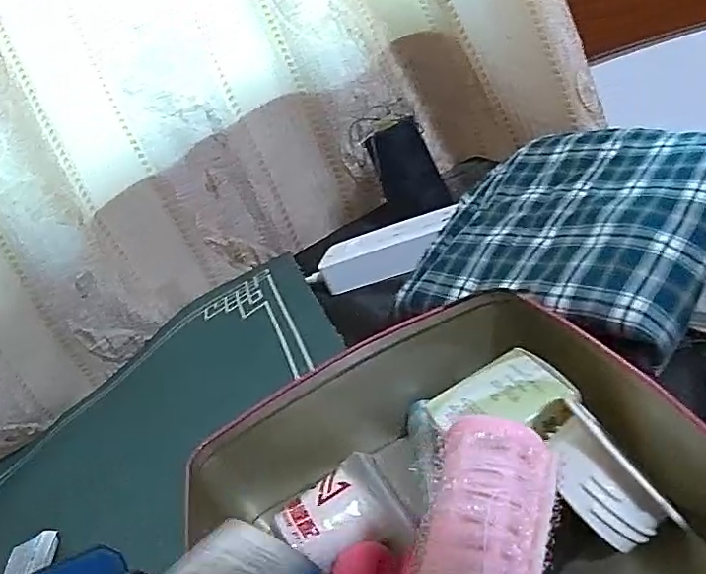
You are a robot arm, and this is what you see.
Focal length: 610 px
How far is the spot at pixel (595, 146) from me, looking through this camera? 35.0 cm.
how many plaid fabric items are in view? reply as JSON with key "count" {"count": 1}
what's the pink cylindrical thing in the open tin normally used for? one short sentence It looks like a hair roller, which is used to curl or add volume to hair.
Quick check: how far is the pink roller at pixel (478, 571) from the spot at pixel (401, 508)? 13.8 cm.
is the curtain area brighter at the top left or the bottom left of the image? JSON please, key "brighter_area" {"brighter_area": "top left"}
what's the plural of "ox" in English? oxen
